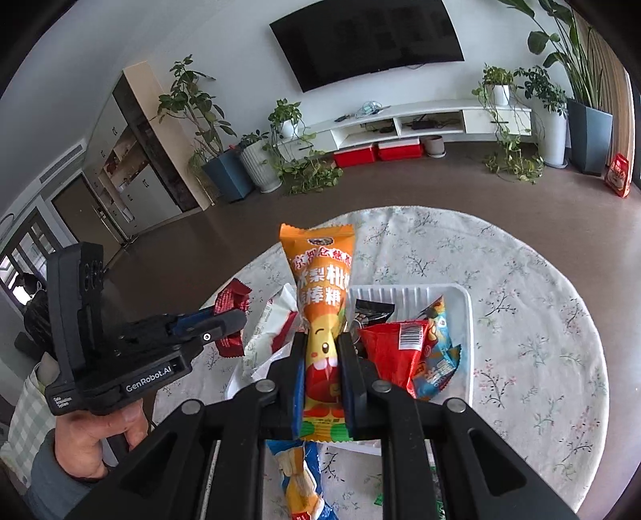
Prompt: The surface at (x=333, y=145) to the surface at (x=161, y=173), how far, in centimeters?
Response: 234cm

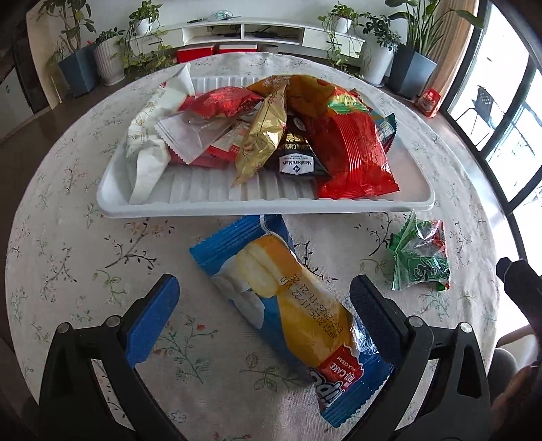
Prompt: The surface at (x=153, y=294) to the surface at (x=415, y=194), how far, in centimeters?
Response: 21cm

